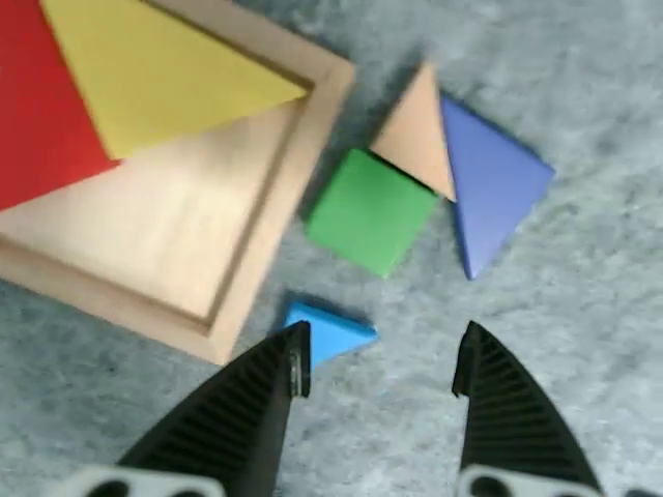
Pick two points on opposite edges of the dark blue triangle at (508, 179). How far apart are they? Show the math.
True size: about 3.4 cm
Opposite edges: (455, 187), (553, 174)
Size in the image = sqrt((553 - 455)^2 + (187 - 174)^2) = 99 px
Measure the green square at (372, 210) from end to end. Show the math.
True size: about 3.6 cm
Opposite edges: (344, 256), (397, 170)
Size in the image = sqrt((397 - 344)^2 + (256 - 170)^2) = 101 px
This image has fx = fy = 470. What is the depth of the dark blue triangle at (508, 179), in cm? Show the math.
Depth = focal length * true size / size in the image = 470 * 3.4 / 99 = 16.1 cm
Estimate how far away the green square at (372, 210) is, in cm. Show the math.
Depth = focal length * true size / size in the image = 470 * 3.6 / 101 = 16.8 cm
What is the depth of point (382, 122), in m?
0.164
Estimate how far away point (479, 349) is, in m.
0.110
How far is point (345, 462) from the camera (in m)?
0.207
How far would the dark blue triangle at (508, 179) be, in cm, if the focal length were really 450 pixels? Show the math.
Depth = focal length * true size / size in the image = 450 * 3.4 / 99 = 15.5 cm
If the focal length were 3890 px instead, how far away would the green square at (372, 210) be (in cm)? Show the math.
Depth = focal length * true size / size in the image = 3890 * 3.6 / 101 = 138.7 cm
